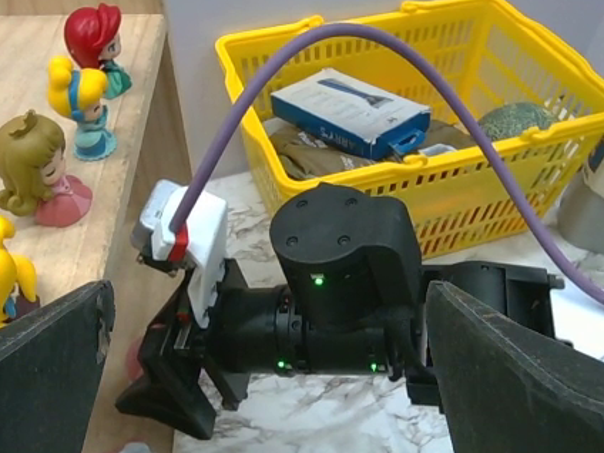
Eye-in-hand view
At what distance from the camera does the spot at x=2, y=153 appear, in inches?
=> Roughly 9.8 in
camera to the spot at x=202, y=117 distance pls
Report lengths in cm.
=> Roughly 84.9 cm
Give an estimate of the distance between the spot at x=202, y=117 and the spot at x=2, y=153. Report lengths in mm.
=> Roughly 615 mm
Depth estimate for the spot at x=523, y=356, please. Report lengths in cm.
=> Roughly 9.3 cm
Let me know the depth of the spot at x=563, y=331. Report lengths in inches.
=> Roughly 12.0 in
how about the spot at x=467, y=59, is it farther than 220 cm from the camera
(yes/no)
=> No
